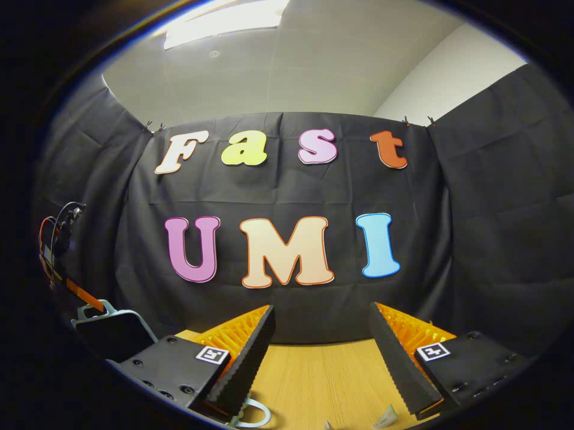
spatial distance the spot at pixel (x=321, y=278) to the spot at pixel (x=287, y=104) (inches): 95.2
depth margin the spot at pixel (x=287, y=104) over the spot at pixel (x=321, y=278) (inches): 57.1
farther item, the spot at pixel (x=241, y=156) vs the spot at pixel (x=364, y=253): spot at pixel (x=241, y=156)
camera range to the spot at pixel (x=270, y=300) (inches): 26.6
